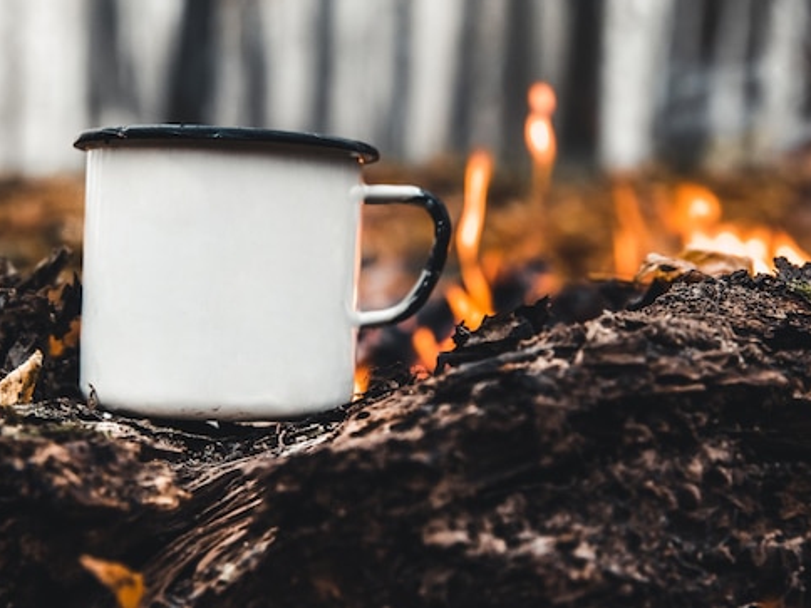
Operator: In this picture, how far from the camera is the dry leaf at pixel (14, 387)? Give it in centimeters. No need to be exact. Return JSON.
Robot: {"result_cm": 46}
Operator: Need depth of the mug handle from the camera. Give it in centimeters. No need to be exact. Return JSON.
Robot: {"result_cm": 49}
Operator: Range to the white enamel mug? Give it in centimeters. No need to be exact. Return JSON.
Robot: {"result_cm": 44}
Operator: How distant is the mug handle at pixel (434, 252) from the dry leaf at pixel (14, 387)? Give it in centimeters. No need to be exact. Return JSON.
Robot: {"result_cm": 14}
